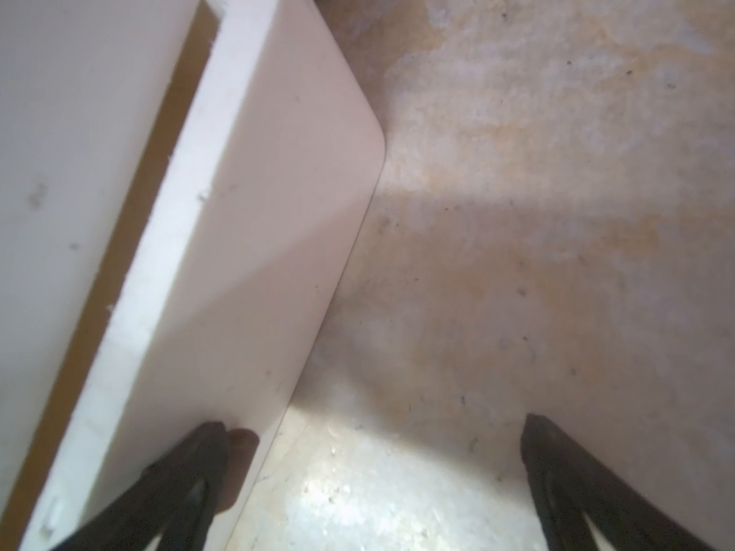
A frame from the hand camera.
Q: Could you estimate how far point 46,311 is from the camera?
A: It's about 69 millimeters away.
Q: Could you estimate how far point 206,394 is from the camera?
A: It's about 88 millimeters away.
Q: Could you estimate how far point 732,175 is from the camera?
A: It's about 96 millimeters away.
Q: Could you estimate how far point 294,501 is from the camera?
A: It's about 133 millimeters away.
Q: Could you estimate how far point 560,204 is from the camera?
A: It's about 112 millimeters away.
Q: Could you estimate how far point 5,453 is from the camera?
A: It's about 71 millimeters away.
